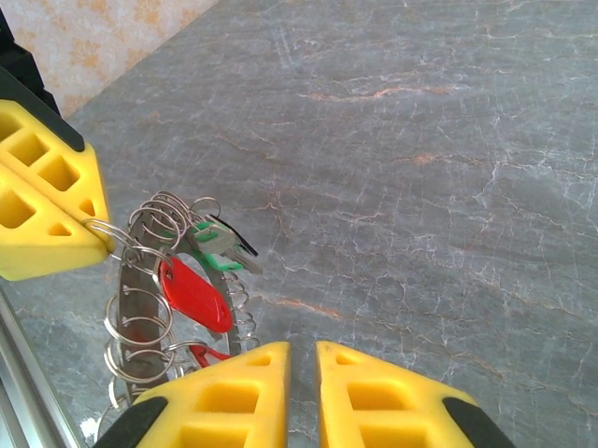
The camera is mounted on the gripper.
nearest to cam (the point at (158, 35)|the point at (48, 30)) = point at (48, 30)
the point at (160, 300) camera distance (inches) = 5
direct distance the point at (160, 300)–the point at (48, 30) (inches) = 26
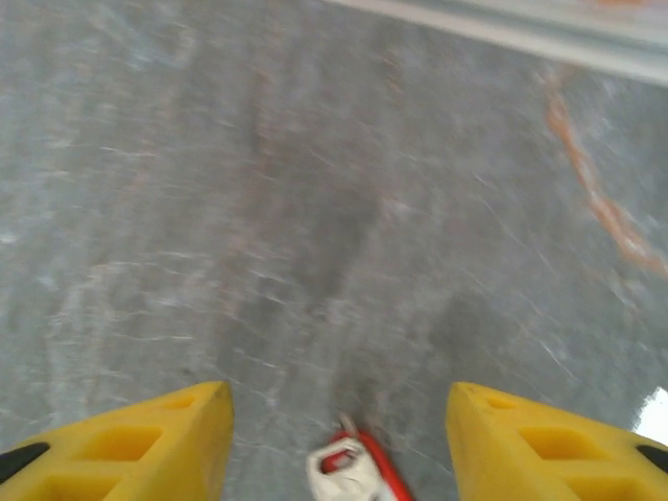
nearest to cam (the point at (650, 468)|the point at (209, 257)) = point at (650, 468)
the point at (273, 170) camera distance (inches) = 7
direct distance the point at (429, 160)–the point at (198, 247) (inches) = 4
